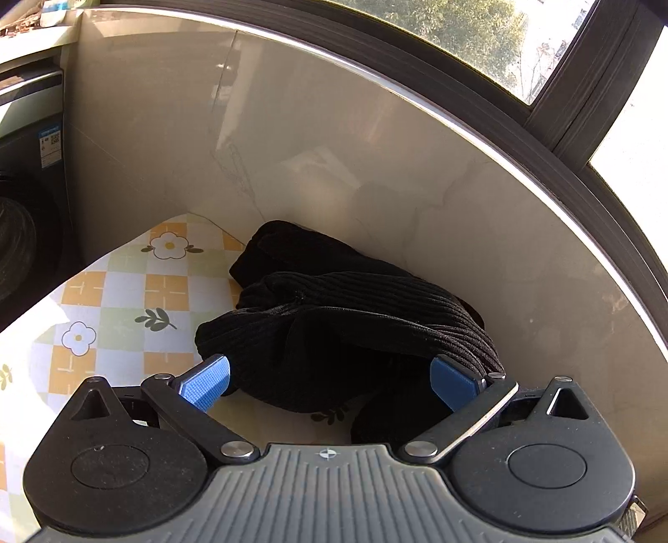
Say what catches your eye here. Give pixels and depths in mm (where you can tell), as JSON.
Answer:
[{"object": "dark washing machine", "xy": [24, 168]}, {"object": "glossy beige wall", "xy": [292, 145]}, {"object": "window", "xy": [481, 34]}, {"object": "flower-patterned tablecloth", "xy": [125, 292], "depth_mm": 290}]

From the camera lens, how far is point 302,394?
232mm

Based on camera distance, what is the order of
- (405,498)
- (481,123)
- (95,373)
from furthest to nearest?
(481,123) > (95,373) > (405,498)

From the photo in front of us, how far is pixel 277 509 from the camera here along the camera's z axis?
0.043m

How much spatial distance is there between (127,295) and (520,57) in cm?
59.0

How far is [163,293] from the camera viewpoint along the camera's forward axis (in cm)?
31.3

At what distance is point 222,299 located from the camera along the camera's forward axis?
34.4 centimetres

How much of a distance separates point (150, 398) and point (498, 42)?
1.718 ft

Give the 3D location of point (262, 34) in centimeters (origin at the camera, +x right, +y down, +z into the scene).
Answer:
(-7.9, -26.9, 25.2)

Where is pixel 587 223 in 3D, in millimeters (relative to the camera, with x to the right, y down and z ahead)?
(295, -68, 271)

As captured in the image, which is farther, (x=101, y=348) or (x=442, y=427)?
(x=101, y=348)

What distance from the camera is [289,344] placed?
0.738ft

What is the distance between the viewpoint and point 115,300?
0.278 m

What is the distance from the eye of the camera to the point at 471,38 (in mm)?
316

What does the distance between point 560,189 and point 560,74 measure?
173 millimetres

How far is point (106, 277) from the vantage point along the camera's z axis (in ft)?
0.950

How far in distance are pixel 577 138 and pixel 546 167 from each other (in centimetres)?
8.0

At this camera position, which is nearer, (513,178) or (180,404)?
(180,404)
